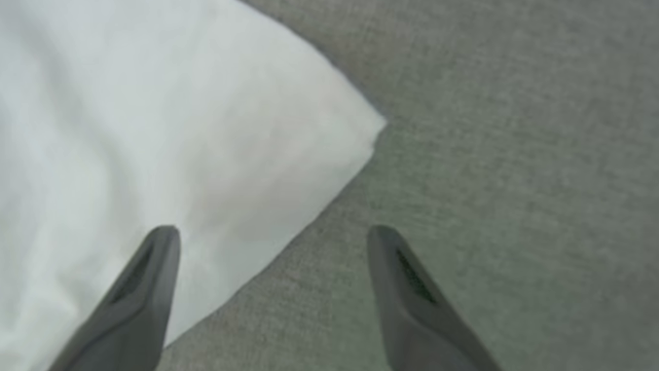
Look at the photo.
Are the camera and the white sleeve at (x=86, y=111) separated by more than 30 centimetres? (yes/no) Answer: no
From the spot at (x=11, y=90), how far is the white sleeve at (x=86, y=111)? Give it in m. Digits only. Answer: 0.020
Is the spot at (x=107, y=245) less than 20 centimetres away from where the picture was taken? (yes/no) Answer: yes
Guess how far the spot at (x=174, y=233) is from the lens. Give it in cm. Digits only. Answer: 9.7
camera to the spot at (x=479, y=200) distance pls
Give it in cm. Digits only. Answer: 12.5
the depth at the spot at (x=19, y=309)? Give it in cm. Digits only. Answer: 11.5
